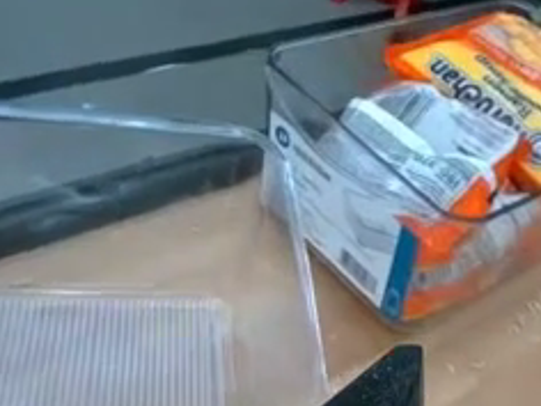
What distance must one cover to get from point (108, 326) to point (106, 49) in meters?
1.86

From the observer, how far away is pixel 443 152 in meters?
0.38

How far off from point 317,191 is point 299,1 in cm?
226.2

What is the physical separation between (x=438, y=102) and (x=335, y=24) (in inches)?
84.74

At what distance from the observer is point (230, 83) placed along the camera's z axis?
212.1 centimetres

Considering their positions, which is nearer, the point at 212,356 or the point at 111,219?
the point at 212,356

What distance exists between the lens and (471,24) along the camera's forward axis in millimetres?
480

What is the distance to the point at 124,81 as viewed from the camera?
204.6 cm

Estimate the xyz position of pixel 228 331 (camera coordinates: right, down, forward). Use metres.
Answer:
(-0.019, 0.065, 0.383)

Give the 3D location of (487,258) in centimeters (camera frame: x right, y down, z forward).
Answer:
(11.5, 2.9, 38.1)

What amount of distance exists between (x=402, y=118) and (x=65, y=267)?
0.19 metres

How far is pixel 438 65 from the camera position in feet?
1.46

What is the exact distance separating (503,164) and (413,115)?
55 millimetres

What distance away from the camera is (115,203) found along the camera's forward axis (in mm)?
438

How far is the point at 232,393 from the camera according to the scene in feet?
1.17

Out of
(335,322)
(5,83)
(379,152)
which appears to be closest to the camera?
(379,152)

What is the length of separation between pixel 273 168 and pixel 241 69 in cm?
182.7

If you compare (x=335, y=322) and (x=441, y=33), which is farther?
(x=441, y=33)

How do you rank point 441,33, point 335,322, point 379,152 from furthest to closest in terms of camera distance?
point 441,33
point 335,322
point 379,152

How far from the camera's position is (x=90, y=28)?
220.4cm

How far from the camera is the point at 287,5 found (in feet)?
8.24

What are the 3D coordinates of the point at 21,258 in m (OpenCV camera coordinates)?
(-0.120, 0.028, 0.404)
